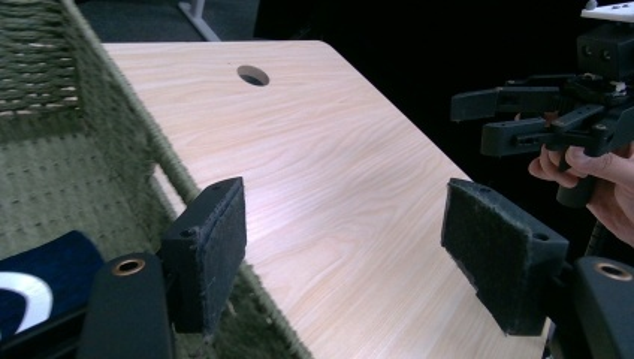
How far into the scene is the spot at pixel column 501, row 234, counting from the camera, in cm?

7.6 centimeters, roughly.

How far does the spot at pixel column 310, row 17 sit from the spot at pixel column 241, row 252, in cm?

I'd say 166.8 centimeters.

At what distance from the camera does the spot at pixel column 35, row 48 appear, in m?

Its depth is about 0.251 meters.

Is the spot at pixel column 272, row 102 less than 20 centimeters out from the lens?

No.

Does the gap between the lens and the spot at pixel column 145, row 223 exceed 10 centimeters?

Yes.

